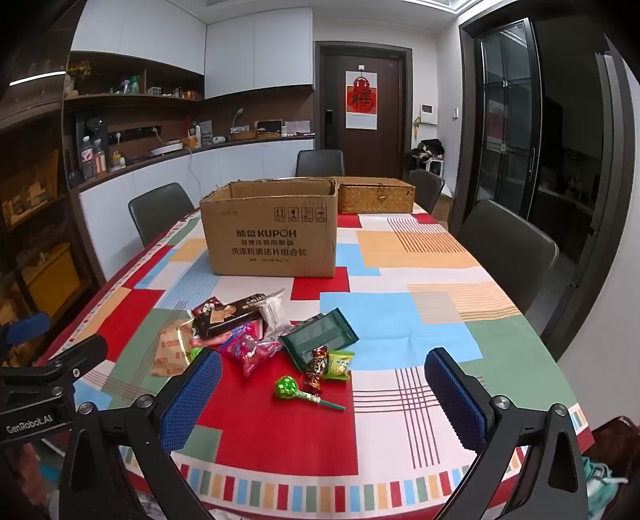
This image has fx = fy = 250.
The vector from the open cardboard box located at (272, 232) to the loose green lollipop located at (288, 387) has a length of 24.8 centimeters.
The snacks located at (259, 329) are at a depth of 31.8 centimeters.
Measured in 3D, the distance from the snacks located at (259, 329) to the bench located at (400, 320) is 20.1 centimeters.
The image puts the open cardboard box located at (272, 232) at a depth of 39.1 centimeters.
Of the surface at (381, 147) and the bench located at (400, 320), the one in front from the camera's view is the bench located at (400, 320).
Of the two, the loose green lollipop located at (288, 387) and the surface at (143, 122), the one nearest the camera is the loose green lollipop located at (288, 387).
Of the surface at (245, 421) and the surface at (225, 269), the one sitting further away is the surface at (225, 269).
